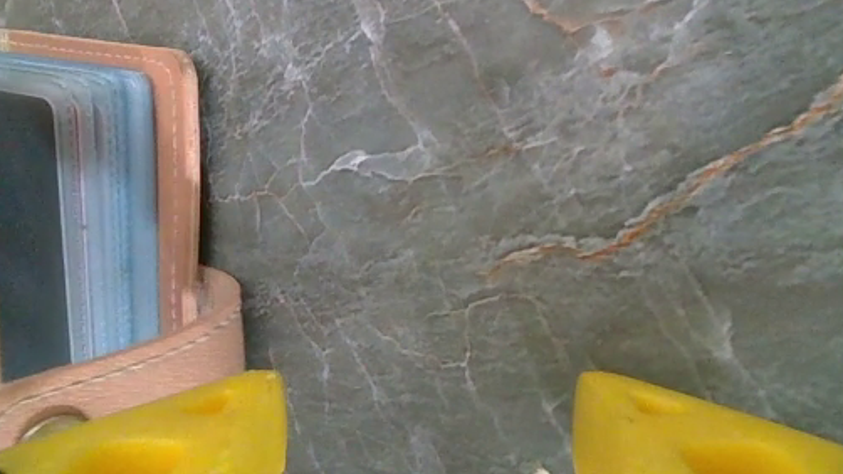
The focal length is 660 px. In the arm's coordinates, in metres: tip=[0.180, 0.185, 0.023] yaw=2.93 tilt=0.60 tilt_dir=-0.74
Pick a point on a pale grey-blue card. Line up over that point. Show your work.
Pale grey-blue card: at (133, 187)
Going straight down, the gripper lands at: (465, 371)
Offset right in the image: about -0.063 m
Offset up in the image: about 0.024 m
Image right, in the arm's axes = (cos(yaw), sin(yaw)) = (cos(2.93), sin(2.93)) = (-0.978, 0.210)
Image up, in the arm's axes = (-sin(yaw), cos(yaw)) = (-0.210, -0.978)
Move = offset right * image right + offset up * image up = -0.063 * (-0.978, 0.210) + 0.024 * (-0.210, -0.978) = (0.057, -0.037) m
Target = tip + move = (0.180, 0.185) + (0.057, -0.037) = (0.237, 0.148) m
Length of the move = sqrt(0.057^2 + (-0.037)^2) = 0.068 m
Lined up to begin with (within 0.02 m)? 0.068 >= 0.02, so no
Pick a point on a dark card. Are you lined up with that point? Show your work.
Dark card: at (27, 237)
Going straight down, the gripper lands at: (465, 371)
Offset right in the image: about -0.068 m
Offset up in the image: about 0.018 m
Image right, in the arm's axes = (cos(yaw), sin(yaw)) = (cos(2.93), sin(2.93)) = (-0.978, 0.210)
Image up, in the arm's axes = (-sin(yaw), cos(yaw)) = (-0.210, -0.978)
Move = offset right * image right + offset up * image up = -0.068 * (-0.978, 0.210) + 0.018 * (-0.210, -0.978) = (0.063, -0.032) m
Target = tip + move = (0.180, 0.185) + (0.063, -0.032) = (0.243, 0.153) m
Length of the move = sqrt(0.063^2 + (-0.032)^2) = 0.071 m
Lined up (within 0.02 m)? 0.071 >= 0.02, so no
